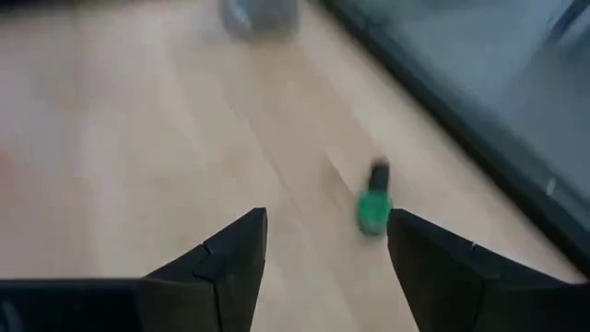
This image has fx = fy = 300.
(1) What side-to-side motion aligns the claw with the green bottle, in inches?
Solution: right by 1.8 in
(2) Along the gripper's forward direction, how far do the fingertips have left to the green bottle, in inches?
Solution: about 4.0 in
